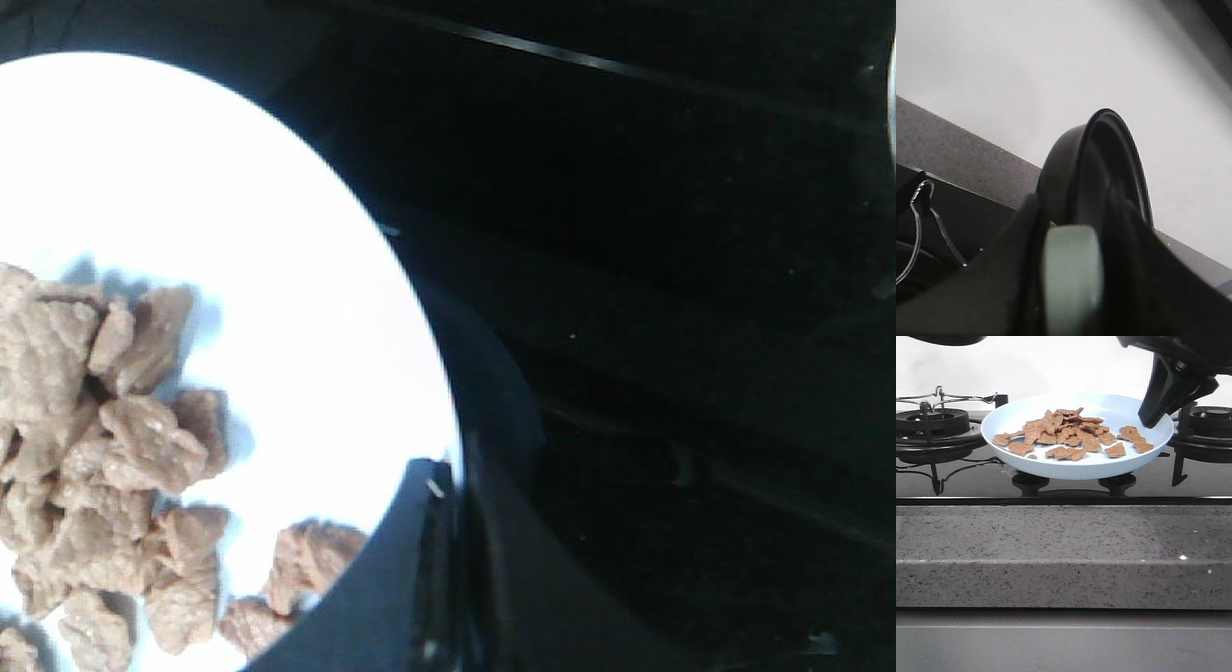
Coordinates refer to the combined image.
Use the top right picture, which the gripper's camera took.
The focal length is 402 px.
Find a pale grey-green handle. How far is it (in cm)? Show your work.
Pixel: (1069, 279)
Edges: (1042, 286), (1103, 286)
Size in pixels = 1103 − 1042 = 61 px
Physical size ≈ 1.3 cm
Distance = focal length × physical size / size in pixels = 402 × 1.3 / 61 = 8.6 cm
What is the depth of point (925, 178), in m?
0.320
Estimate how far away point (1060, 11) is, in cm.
42.7
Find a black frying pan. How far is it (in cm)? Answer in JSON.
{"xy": [1106, 168], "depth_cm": 25.2}
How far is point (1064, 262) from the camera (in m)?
0.087
